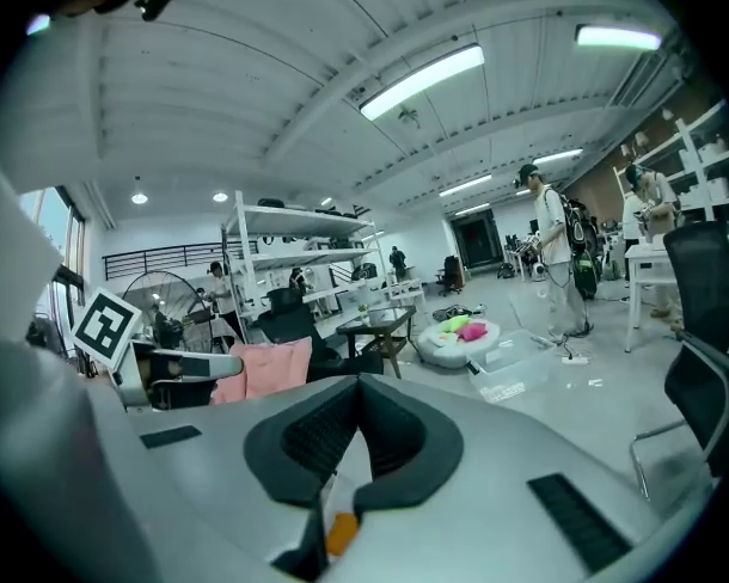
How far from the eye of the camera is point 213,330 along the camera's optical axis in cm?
213.6

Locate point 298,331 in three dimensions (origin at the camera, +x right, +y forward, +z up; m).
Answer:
(-0.472, 1.236, -0.289)

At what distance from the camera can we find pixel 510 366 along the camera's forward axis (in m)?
0.99

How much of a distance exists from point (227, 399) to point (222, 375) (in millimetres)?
979

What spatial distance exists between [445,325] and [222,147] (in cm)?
338.9

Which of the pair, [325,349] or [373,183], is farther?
[373,183]

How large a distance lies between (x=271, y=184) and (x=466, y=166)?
4.00 metres

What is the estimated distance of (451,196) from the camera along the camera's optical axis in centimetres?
467.9

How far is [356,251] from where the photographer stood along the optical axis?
2.32m

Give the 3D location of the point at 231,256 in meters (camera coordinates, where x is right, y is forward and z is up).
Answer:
(-1.271, 1.471, 0.327)

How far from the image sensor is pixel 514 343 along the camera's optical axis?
1276mm

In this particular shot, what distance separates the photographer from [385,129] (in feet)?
6.30

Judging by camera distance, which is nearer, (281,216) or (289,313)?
(289,313)

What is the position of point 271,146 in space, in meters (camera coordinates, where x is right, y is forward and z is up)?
(-1.124, 1.669, 1.756)

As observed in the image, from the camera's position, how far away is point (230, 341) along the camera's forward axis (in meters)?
2.31

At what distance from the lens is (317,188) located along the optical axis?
2905 millimetres

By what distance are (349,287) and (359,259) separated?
1.12 meters

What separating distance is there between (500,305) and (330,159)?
148.01 inches

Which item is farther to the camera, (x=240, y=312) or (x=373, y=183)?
(x=373, y=183)

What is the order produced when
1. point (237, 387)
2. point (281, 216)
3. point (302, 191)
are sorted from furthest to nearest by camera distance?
point (302, 191), point (281, 216), point (237, 387)

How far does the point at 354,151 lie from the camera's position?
7.474 ft

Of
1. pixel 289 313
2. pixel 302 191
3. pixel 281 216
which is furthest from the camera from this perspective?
pixel 302 191

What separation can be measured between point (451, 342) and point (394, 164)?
10.076 ft
